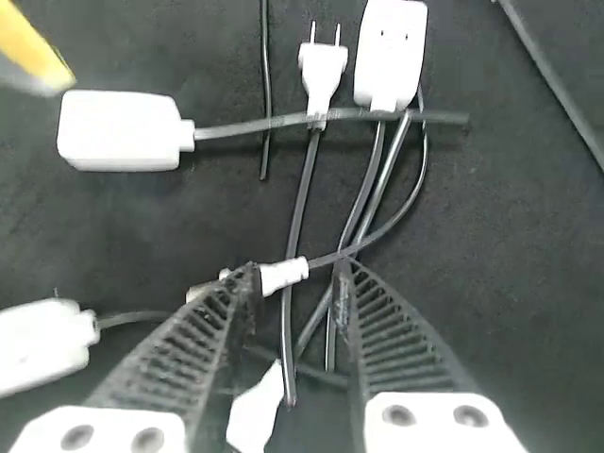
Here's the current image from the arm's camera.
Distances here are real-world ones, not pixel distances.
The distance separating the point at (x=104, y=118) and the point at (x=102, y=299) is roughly 8.0 cm.
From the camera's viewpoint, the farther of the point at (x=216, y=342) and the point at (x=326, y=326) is the point at (x=326, y=326).
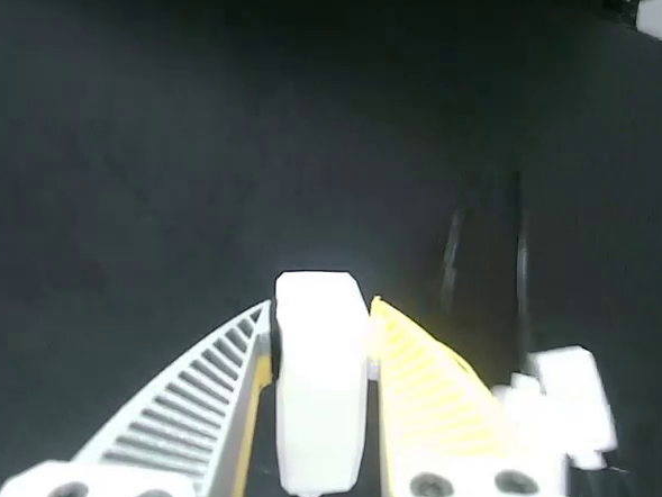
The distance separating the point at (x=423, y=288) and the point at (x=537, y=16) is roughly 20.2 cm.
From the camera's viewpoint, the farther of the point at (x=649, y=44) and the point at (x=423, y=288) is the point at (x=649, y=44).
